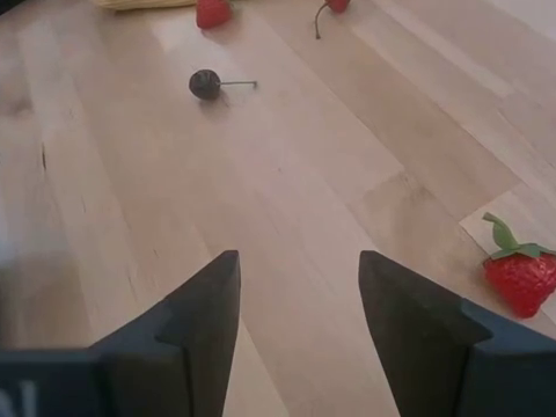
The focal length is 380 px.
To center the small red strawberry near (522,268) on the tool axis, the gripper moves 111 mm right and 34 mm down.
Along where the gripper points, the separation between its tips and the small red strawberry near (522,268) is 63 mm.
